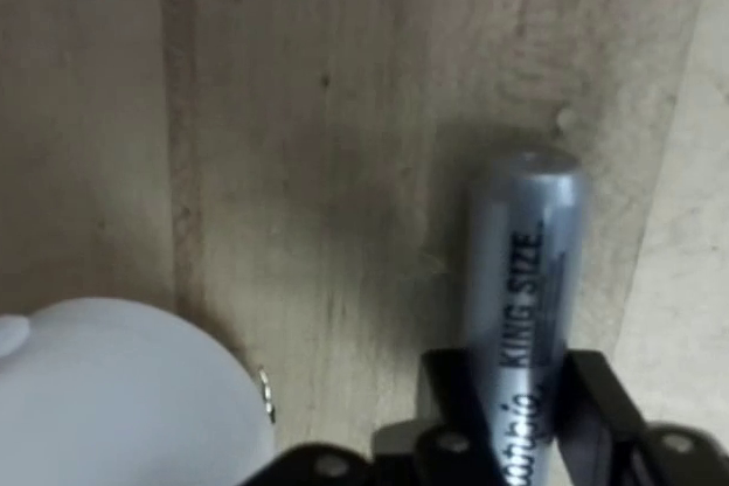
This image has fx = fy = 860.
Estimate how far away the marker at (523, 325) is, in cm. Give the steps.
True span ≈ 1.9 cm
Endpoints: (463, 319), (566, 330)
Apparent span = √((566 − 463)² + (330 − 319)²) = 104 px
Distance = focal length × true span / apparent span = 860 × 1.9 / 104 = 15.7 cm
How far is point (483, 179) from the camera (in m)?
0.155
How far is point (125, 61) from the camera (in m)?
0.153
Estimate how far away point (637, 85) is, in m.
0.155
